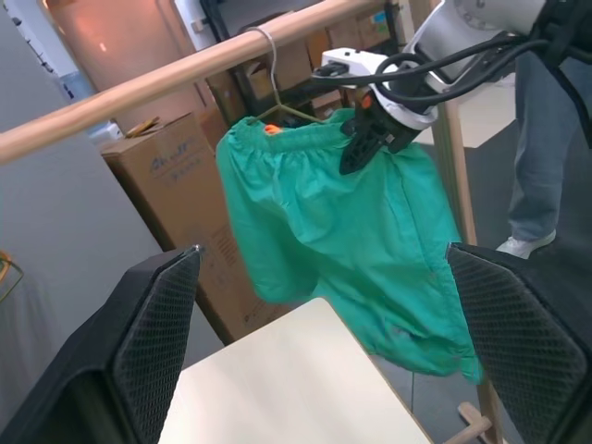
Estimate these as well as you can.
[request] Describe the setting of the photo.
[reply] It is an indoor workspace with a grey floor and cardboard boxes stacked in the background.
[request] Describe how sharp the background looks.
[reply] The background looks somewhat soft and lacking in fine detail.
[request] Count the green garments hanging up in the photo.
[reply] There is one green garment hanging up.
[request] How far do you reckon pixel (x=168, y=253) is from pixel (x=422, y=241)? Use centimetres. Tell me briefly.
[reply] roughly 38.0cm
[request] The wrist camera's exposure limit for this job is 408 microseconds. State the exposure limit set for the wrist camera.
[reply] 408 microseconds
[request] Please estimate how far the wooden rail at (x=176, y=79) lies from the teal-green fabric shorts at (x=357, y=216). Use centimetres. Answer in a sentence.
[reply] I'd say 25.6cm.
